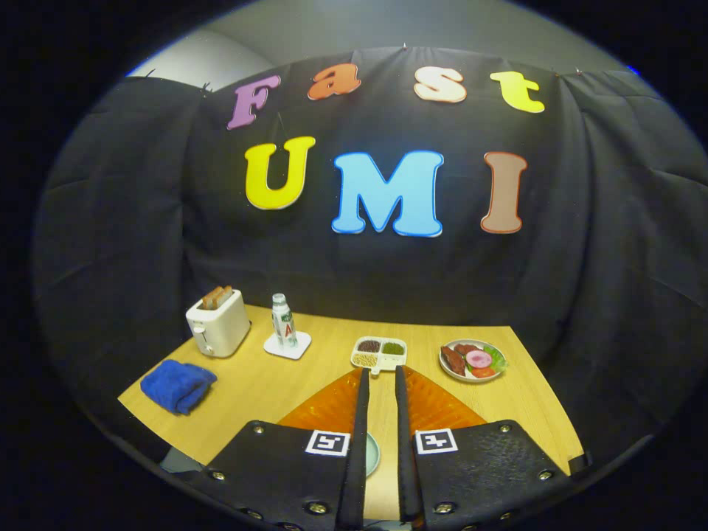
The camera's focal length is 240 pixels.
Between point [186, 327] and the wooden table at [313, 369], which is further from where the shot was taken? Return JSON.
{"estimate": "point [186, 327]"}

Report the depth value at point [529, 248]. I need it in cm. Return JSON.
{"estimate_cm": 64.9}

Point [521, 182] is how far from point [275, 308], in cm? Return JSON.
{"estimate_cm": 87.9}

